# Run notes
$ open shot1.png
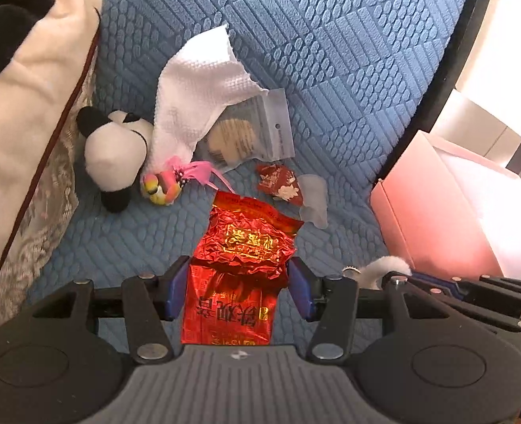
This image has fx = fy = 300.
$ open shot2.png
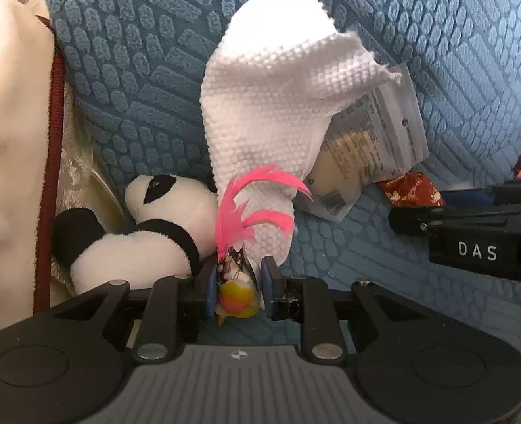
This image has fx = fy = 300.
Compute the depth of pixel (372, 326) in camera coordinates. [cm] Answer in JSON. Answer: {"answer_cm": 7.5}
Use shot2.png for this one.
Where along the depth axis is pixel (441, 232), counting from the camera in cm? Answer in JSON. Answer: {"answer_cm": 13.0}
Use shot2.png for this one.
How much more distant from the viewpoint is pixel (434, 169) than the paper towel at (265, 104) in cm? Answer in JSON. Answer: {"answer_cm": 5.5}
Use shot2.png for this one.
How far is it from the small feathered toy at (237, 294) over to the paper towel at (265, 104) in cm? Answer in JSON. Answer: {"answer_cm": 8.7}
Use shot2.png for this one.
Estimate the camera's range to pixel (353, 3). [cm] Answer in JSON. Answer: {"answer_cm": 11.0}
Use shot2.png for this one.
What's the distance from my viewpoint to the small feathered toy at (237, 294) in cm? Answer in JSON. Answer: {"answer_cm": 12.8}
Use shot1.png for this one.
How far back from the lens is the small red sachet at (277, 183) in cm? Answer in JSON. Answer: {"answer_cm": 31.3}
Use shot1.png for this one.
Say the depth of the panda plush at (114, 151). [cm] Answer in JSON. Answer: {"answer_cm": 21.9}
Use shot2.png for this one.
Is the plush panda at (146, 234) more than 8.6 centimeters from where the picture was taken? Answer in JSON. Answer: {"answer": true}
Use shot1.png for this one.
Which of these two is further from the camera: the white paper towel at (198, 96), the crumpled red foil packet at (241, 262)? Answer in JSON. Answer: {"answer": "white paper towel"}
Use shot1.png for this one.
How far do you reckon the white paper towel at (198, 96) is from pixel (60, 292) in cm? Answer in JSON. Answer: {"answer_cm": 23.5}
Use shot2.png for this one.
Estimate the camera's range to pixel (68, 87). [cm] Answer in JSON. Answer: {"answer_cm": 11.2}
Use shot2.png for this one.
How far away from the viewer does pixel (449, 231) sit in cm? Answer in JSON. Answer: {"answer_cm": 12.3}
